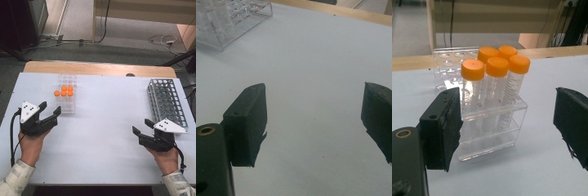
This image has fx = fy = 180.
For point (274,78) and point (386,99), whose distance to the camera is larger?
point (274,78)
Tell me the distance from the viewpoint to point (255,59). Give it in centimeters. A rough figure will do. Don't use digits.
thirty centimetres
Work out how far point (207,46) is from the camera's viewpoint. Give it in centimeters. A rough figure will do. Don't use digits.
thirty-four centimetres
